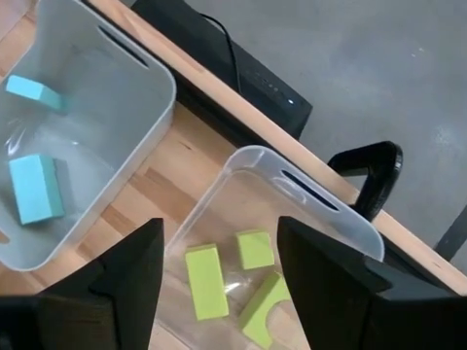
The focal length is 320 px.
Question: To crop this photo so the yellow-green block @ (200, 257) is cut out but the blue block @ (31, 168) stays in, which side should be trimmed: left or right?
Answer: right

Question: In standard image coordinates, where y grows downward, which of the blue block @ (31, 168) or the yellow-green block @ (200, 257) has the larger y value?
Answer: the yellow-green block

Question: In the camera view, does sliding the yellow-green block @ (200, 257) toward the blue block @ (31, 168) mean moving it left or right?
Answer: left

